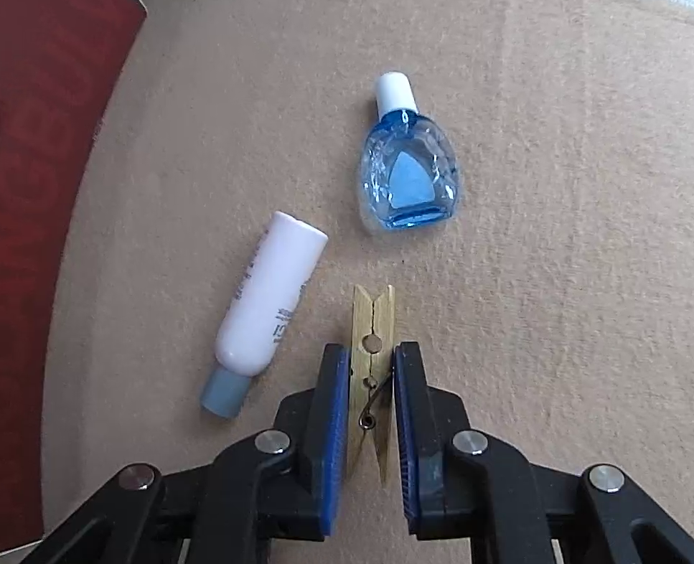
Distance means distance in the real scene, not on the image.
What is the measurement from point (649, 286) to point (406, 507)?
0.106 meters

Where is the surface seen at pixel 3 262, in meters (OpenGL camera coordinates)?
(-0.156, 0.005, -0.158)

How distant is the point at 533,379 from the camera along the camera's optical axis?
0.416 feet

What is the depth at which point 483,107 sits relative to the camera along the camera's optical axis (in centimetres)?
14.4

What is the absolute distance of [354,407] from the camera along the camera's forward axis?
11.7 cm

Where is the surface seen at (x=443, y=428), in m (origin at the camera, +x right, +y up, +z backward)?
(0.019, -0.030, -0.084)

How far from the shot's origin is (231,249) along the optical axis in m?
0.163

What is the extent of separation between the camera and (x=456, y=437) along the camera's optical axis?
79 mm

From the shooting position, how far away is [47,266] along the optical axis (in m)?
0.183

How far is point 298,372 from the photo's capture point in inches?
5.82

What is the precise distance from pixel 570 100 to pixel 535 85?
0.048 ft

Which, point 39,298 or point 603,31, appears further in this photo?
point 39,298

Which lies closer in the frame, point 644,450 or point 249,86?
point 644,450

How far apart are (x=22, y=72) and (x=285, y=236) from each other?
5.70 inches

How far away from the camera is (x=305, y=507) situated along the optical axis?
6.7 centimetres

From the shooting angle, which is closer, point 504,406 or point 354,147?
point 504,406

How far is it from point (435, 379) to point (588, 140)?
3.78 inches

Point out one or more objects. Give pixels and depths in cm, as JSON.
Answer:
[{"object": "wooden clothespin", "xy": [372, 326], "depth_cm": 12.5}, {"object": "blue bottle", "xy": [408, 164], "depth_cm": 13.9}, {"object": "white tube", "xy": [268, 301], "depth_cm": 13.5}]
